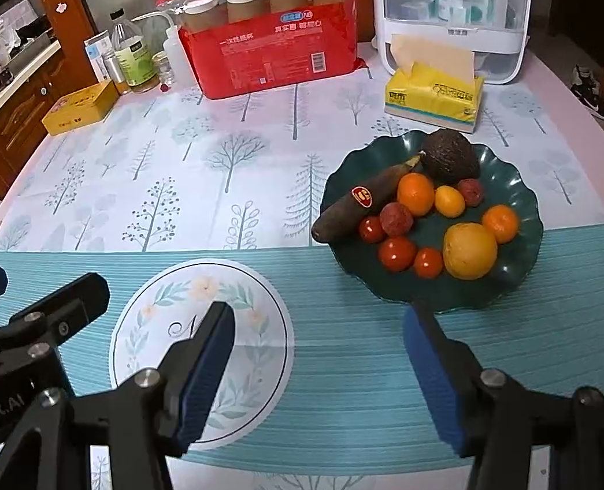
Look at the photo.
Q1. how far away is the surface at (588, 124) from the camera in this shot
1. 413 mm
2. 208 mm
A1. 1.

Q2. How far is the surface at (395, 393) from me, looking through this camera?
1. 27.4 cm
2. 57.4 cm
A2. 1.

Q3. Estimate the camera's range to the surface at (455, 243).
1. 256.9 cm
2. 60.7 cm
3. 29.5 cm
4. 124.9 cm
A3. 3.

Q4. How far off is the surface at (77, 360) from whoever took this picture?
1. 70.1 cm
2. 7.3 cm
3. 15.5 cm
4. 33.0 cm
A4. 4.

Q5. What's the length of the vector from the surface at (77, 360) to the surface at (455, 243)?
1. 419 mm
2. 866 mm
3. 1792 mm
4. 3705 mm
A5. 1.

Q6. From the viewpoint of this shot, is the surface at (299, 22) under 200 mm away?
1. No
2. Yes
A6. 1.

